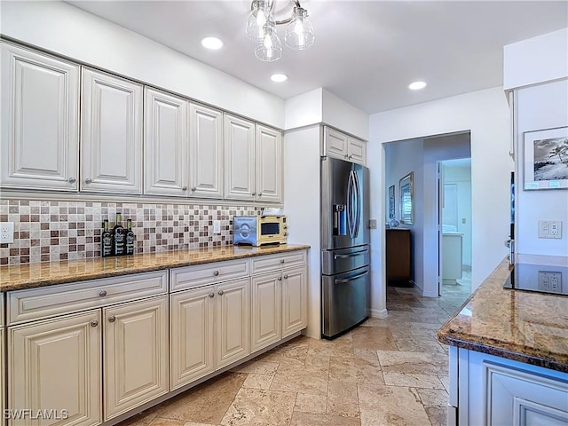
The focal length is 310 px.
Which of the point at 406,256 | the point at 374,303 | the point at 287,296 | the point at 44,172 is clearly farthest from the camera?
the point at 406,256

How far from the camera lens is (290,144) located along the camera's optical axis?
327 cm

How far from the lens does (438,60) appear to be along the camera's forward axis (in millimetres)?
2434

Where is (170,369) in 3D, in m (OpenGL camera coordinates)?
(-0.70, -0.97, -1.89)

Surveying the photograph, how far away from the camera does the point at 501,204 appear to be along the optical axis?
2.86 m

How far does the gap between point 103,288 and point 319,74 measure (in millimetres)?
2313

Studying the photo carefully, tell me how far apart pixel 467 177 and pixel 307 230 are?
598 centimetres

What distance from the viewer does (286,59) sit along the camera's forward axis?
2.43 meters

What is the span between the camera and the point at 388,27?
2008 millimetres

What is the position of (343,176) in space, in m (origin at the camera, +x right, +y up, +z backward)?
(0.62, 0.38, -3.16)

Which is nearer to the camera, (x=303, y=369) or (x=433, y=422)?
(x=433, y=422)

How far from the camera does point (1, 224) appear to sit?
171 centimetres

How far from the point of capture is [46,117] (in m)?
1.73

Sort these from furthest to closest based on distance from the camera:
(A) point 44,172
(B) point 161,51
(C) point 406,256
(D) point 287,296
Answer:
1. (C) point 406,256
2. (D) point 287,296
3. (B) point 161,51
4. (A) point 44,172

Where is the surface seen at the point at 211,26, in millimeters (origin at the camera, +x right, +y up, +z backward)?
(-475, 1226, -2002)

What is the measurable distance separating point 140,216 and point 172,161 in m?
0.49

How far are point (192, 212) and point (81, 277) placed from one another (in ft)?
4.18

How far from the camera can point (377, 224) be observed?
11.9 feet

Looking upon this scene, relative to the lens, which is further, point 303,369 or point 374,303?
point 374,303

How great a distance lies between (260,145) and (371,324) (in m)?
2.32

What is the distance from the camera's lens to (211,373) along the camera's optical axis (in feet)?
7.07

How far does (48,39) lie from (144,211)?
1.19 metres

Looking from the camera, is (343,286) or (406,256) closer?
(343,286)
